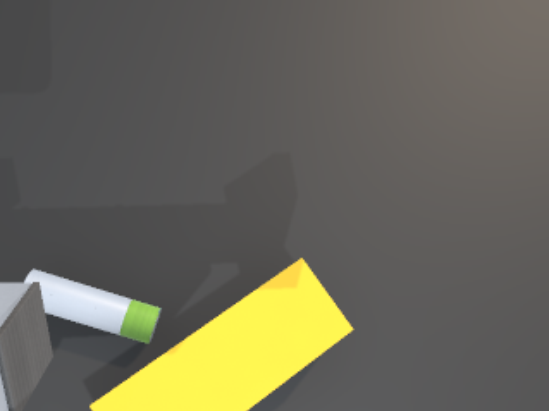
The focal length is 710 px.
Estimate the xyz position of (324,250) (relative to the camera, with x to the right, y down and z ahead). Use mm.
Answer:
(28, 25, 392)

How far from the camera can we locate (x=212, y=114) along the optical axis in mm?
405

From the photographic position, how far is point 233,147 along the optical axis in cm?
40.1

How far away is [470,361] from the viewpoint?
1.271ft

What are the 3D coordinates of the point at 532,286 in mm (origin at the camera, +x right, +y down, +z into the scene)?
(150, 47, 405)

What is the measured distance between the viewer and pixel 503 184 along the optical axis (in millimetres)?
421

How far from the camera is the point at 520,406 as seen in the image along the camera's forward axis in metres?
0.385

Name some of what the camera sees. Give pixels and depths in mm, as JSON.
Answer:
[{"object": "battery", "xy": [95, 306], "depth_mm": 348}, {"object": "block", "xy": [219, 372], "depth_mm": 329}]

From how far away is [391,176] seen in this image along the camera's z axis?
41.1 cm

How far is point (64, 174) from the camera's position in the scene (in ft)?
1.254

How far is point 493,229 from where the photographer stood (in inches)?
16.20

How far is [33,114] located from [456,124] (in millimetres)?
242
